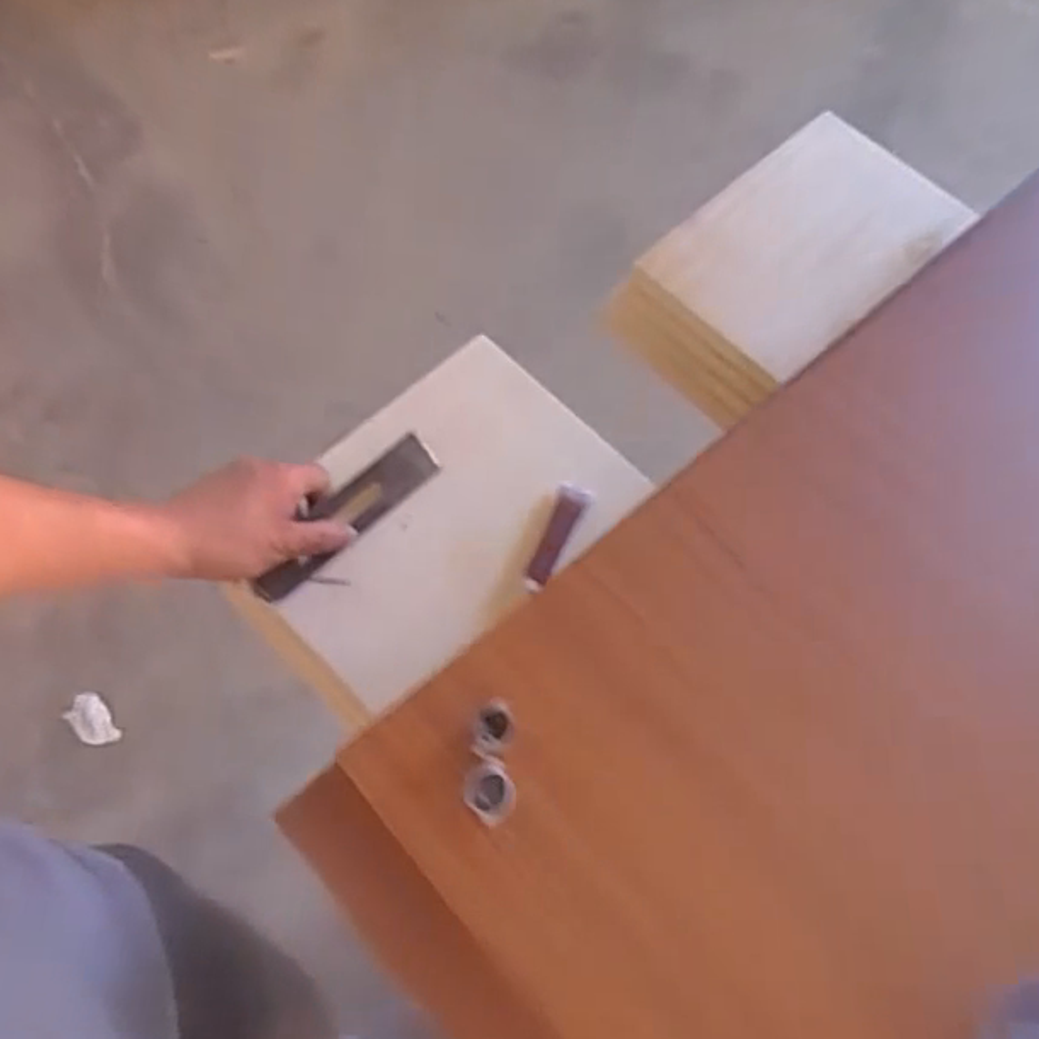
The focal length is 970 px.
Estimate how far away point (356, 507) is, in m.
0.683
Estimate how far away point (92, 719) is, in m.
1.419
